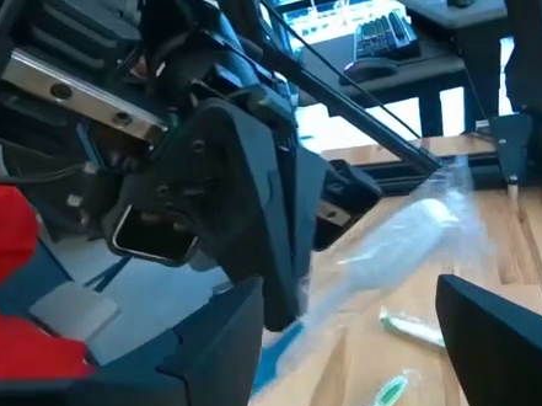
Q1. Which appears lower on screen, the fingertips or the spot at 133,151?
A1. The fingertips

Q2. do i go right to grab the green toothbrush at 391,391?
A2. Yep

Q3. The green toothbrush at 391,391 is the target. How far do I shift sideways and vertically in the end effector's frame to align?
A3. Right by 4.7 cm; down by 18.4 cm

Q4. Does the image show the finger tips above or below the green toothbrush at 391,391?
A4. Above

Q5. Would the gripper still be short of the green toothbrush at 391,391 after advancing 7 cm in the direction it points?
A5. Yep

